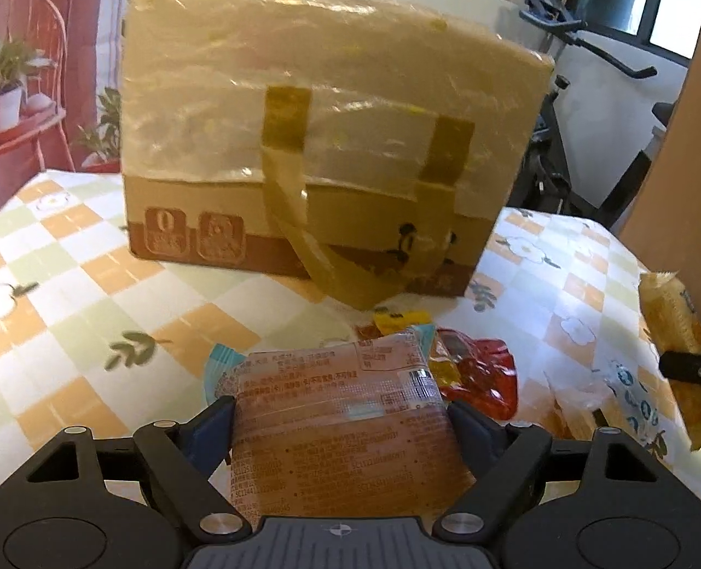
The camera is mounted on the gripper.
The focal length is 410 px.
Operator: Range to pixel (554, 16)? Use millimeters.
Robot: 1127
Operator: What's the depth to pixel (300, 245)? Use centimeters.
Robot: 25.1
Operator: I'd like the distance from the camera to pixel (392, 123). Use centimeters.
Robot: 25.0
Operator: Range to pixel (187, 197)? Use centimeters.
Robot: 27.2
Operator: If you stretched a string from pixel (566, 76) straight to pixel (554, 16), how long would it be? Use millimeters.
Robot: 320
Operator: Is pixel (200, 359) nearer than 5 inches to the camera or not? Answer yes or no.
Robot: No
